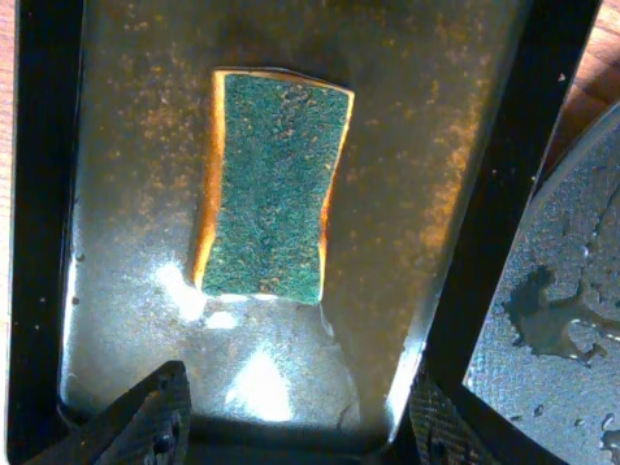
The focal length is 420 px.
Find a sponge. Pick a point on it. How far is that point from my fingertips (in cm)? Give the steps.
Where the fingertips would meet: pixel (296, 384), depth ≈ 9.5 cm
Sponge: pixel (281, 111), depth ≈ 15.4 cm
Forward = object depth - fingertip depth = 15.4 - 9.5 = 5.9 cm
Right of the fingertips ≈ -0.6 cm
Down from the fingertips ≈ -7.9 cm
Total distance = sqrt(forward^2 + right^2 + down^2) = sqrt(5.9^2 + (-0.6)^2 + (-7.9)^2) = 9.9 cm
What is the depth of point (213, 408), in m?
0.215
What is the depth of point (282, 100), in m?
0.153
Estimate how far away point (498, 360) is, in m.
0.230
